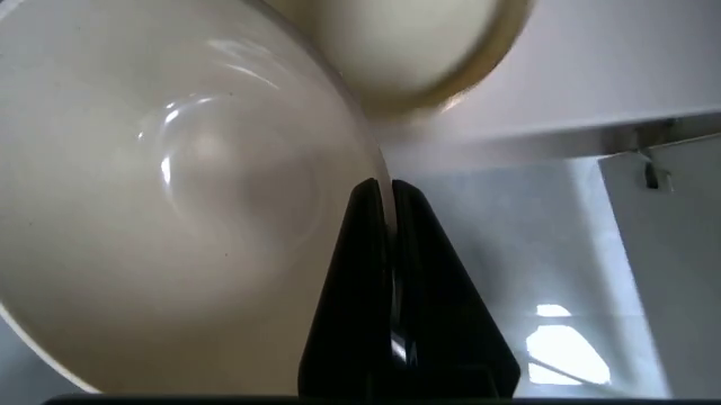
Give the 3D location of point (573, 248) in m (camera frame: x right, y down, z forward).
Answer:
(0.332, 0.072, 0.562)

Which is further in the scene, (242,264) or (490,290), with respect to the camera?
(490,290)

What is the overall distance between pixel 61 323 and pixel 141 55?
11.8 centimetres

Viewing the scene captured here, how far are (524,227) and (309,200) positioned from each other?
490mm

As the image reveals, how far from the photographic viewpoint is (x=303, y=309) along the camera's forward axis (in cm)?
16.4

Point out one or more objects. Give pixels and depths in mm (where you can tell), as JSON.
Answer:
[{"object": "bowl", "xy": [180, 203], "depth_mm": 186}, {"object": "dish", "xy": [393, 45]}]

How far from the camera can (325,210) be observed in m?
0.171

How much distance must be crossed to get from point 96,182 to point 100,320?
6.4cm

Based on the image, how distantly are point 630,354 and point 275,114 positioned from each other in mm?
673

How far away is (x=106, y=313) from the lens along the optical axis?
16.3 centimetres

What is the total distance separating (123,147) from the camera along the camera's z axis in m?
0.177

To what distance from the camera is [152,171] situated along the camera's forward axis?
0.183 meters

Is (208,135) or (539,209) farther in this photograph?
(539,209)

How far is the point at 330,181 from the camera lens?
16.6 centimetres

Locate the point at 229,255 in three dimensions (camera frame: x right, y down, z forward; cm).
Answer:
(-6.5, 2.7, 18.6)

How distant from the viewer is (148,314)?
170 millimetres

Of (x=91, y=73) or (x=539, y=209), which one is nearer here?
(x=91, y=73)

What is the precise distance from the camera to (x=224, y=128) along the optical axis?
6.93 inches
